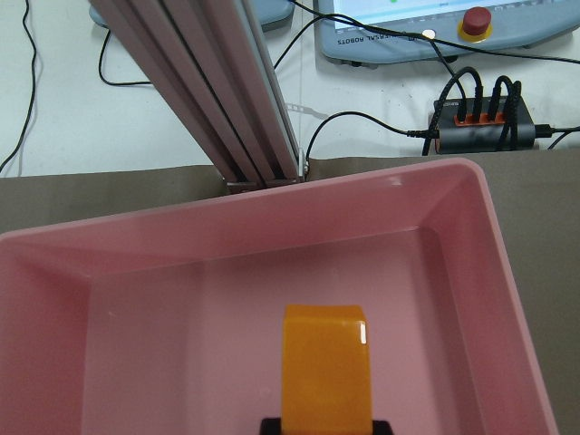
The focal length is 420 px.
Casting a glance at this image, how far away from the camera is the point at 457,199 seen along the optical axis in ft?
0.900

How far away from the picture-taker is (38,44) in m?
0.642

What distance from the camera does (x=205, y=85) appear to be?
9.03 inches

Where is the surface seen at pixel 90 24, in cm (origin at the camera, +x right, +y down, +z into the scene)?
(-30.7, -29.2, 63.8)

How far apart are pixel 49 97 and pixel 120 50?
0.123m

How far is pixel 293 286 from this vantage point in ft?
1.117

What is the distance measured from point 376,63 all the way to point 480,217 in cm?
31.4

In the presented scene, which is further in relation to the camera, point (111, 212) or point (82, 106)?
point (82, 106)

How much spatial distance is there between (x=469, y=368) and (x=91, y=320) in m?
0.305

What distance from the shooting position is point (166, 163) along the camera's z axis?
0.531 m

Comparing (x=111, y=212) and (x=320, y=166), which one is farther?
(x=111, y=212)

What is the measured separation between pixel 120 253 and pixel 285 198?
149mm

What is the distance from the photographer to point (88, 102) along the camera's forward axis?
1.924 feet

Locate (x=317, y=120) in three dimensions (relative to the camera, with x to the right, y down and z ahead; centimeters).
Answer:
(3.3, -11.7, 51.4)

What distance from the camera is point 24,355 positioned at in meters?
0.292

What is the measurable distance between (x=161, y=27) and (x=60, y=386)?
0.277m

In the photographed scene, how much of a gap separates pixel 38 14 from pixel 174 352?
62.3 cm

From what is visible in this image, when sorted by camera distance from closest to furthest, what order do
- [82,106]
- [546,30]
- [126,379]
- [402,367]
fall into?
1. [402,367]
2. [126,379]
3. [546,30]
4. [82,106]

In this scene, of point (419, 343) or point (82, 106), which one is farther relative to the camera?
point (82, 106)

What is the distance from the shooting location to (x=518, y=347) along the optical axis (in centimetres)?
21.6

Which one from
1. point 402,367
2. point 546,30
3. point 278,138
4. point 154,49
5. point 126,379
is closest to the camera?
point 154,49

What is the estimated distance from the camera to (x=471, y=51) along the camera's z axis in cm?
47.0

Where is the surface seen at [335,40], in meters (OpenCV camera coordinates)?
(0.054, -0.213, 0.508)
